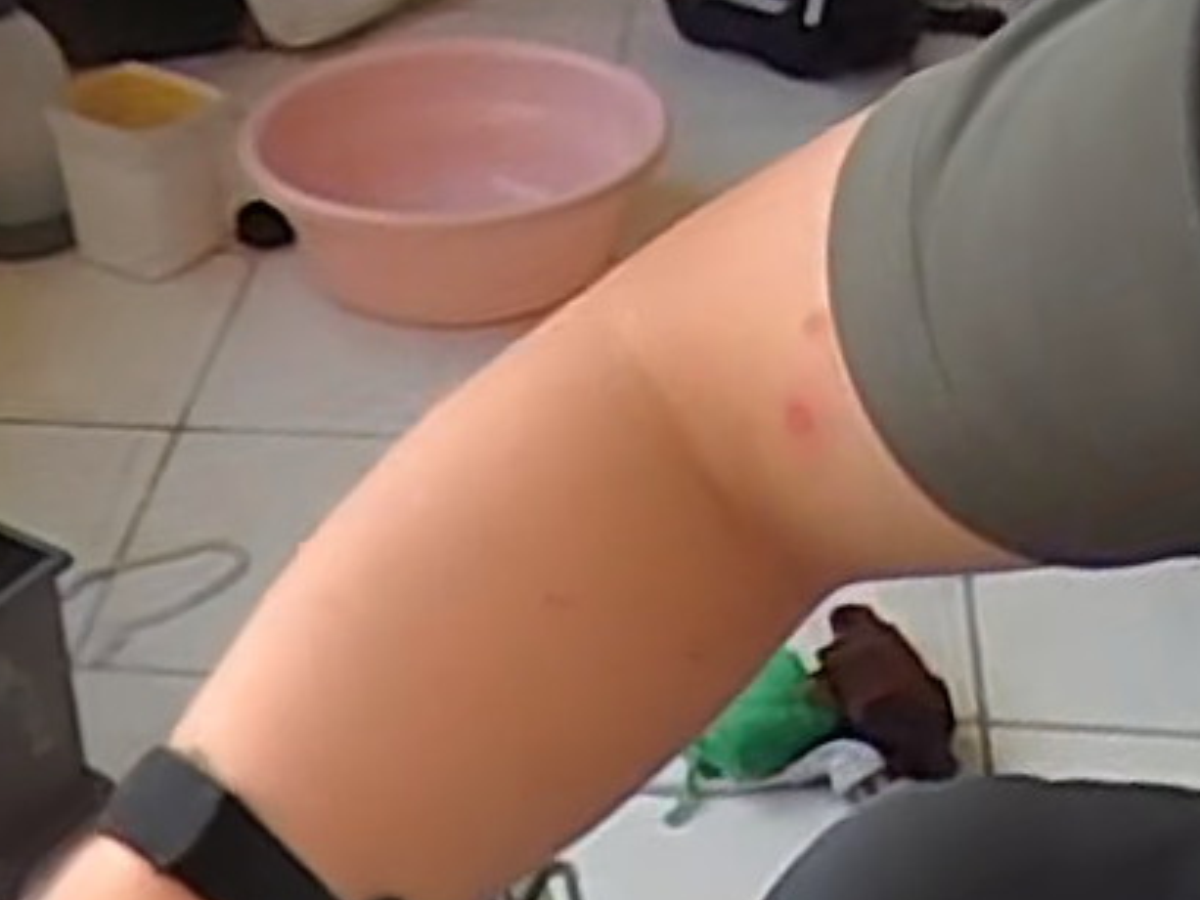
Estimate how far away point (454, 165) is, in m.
1.664
